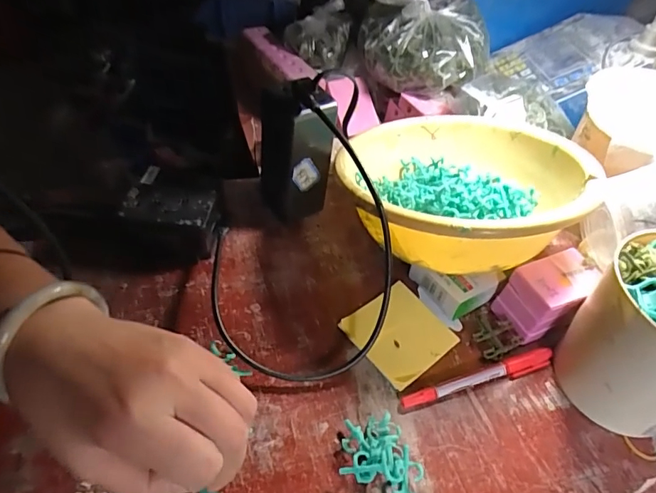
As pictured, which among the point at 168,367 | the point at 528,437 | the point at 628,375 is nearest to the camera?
the point at 168,367

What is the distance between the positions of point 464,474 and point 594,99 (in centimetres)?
35.4

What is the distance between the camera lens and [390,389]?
351mm

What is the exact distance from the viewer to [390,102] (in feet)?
1.955

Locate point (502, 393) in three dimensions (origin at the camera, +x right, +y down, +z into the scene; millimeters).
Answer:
(140, 118, 360)

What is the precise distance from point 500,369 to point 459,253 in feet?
0.325

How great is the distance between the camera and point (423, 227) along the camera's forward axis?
1.085 ft

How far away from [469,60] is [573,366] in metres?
0.368

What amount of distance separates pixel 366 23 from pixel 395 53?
6.8 cm

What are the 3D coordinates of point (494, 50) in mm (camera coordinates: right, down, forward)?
(242, -284, 653)

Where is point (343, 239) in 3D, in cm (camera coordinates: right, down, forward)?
(1.6, -0.7, 45.9)

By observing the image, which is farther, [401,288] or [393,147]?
[393,147]

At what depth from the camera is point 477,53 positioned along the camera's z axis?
0.543 m

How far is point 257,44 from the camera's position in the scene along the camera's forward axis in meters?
0.650

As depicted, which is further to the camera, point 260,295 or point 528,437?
point 260,295

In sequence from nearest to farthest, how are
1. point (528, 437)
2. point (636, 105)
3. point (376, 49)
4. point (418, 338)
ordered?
point (528, 437)
point (418, 338)
point (636, 105)
point (376, 49)

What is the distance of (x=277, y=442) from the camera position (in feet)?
1.036

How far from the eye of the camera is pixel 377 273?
1.386 ft

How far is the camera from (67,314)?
24.4cm

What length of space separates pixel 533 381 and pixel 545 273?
9.0cm

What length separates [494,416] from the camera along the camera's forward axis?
346mm

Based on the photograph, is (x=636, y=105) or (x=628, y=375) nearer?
(x=628, y=375)

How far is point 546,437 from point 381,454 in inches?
5.36
